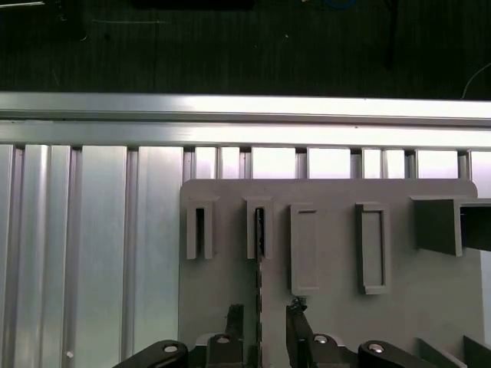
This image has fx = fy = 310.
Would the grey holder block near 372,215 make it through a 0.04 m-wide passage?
yes
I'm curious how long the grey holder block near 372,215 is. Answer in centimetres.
Roughly 5.8 cm at its longest.
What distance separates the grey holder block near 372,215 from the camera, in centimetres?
19.9 cm or so.
